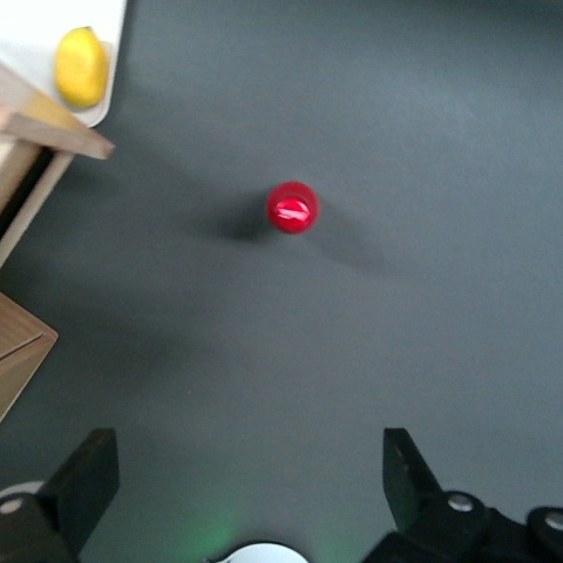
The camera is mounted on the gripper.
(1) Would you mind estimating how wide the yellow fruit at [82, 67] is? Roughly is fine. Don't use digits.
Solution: Five centimetres.
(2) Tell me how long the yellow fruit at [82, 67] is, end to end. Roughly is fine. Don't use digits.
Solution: Eight centimetres.
